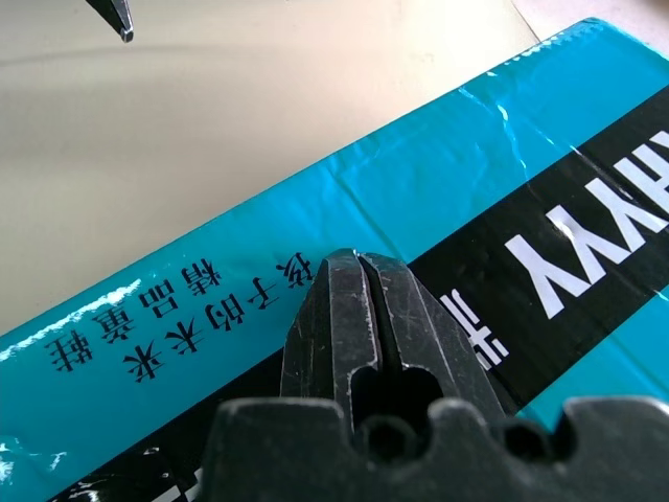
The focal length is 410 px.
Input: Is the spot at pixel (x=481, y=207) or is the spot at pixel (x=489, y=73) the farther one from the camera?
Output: the spot at pixel (x=489, y=73)
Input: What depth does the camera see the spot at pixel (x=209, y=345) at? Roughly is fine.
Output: 0.10 m
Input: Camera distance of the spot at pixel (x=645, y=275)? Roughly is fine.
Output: 0.11 m
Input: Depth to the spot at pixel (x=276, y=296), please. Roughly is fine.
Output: 0.11 m
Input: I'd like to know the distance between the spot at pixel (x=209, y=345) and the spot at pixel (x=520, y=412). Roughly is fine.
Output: 0.08 m
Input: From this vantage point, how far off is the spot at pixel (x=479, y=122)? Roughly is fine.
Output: 0.13 m
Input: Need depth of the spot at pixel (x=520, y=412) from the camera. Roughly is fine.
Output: 0.10 m
